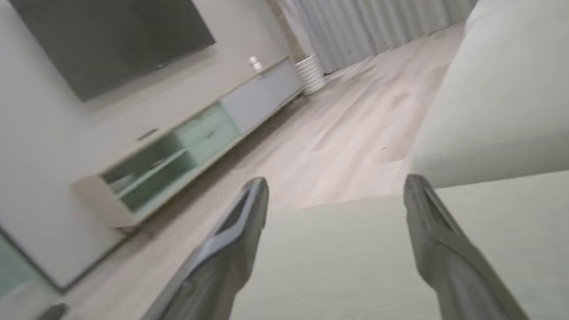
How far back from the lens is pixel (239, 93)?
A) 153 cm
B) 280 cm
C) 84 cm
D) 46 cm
B)
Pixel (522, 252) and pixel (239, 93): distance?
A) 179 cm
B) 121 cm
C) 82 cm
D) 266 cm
D)
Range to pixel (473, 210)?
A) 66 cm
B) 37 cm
B)
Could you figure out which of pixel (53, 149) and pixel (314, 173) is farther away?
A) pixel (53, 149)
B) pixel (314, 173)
A)
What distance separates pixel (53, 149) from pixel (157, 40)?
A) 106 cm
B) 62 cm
A)
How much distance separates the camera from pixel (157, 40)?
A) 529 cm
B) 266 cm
B)
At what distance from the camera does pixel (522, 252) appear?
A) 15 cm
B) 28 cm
B)
